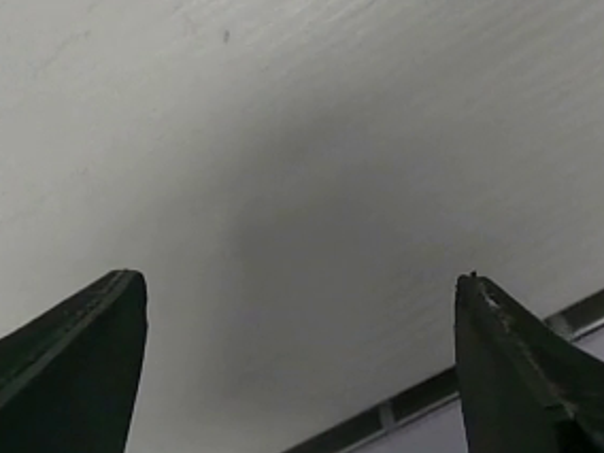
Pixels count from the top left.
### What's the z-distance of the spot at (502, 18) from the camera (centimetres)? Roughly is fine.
Roughly 18 cm from the viewpoint.

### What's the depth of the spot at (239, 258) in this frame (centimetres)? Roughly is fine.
Roughly 21 cm from the viewpoint.

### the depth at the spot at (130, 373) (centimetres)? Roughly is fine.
It's roughly 14 cm from the lens.

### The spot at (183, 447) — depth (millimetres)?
Close to 232 mm.

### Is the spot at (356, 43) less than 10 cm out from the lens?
no

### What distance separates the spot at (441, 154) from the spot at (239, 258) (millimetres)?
Looks like 56 mm.

